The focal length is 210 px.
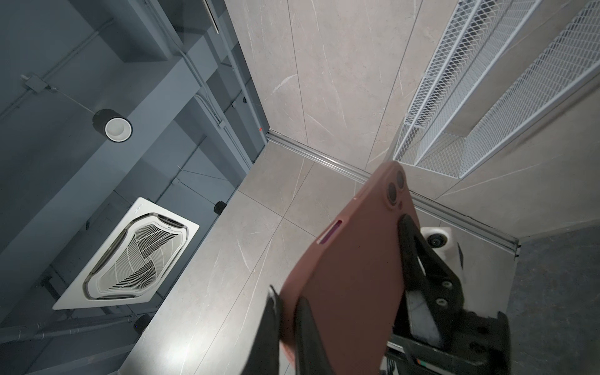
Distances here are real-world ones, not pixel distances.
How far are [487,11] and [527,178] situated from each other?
38.9 cm

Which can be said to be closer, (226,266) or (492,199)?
(492,199)

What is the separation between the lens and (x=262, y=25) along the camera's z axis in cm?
52.7

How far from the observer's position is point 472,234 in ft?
2.29

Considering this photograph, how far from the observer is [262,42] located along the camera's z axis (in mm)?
569

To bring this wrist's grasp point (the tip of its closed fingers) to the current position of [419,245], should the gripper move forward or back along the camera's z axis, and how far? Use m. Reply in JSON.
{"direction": "forward", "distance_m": 0.071}

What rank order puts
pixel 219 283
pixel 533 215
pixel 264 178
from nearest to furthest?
pixel 533 215, pixel 219 283, pixel 264 178

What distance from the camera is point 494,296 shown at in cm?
62.9

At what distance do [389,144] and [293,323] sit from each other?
650 mm

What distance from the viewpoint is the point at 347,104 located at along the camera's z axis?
0.59 meters

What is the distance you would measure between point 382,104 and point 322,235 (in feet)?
1.69

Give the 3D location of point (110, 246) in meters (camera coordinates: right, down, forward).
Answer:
(-1.442, 0.451, 1.721)

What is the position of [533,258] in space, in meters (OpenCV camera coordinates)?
(0.639, 0.170, 0.543)

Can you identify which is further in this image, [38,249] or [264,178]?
[38,249]

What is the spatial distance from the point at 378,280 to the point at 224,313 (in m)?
0.76

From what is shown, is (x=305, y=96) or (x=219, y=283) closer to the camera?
(x=305, y=96)

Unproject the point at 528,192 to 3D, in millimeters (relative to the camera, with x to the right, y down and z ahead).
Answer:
(575, 9, 500)

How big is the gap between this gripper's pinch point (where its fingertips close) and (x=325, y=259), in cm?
2.8

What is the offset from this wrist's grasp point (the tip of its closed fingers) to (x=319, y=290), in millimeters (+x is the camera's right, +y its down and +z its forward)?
(16, -6, 2)

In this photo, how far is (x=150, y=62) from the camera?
1.95m

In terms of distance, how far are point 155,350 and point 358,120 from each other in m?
0.99

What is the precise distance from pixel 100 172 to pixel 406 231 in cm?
218.4

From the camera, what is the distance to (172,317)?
768 millimetres

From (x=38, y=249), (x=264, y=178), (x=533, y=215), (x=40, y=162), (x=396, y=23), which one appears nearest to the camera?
(x=396, y=23)

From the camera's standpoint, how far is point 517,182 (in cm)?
49.5

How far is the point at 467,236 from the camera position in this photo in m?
0.70

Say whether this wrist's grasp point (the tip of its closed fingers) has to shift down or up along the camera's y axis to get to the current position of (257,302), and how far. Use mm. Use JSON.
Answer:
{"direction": "down", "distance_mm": 327}
